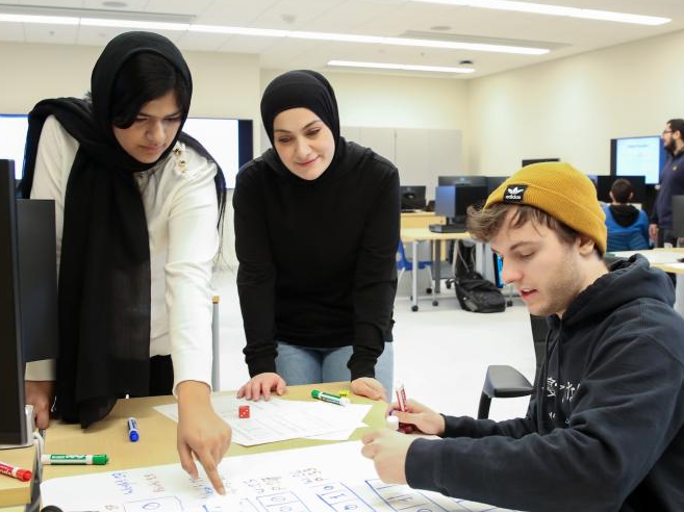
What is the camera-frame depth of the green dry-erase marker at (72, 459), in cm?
135.1
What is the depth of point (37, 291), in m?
1.470
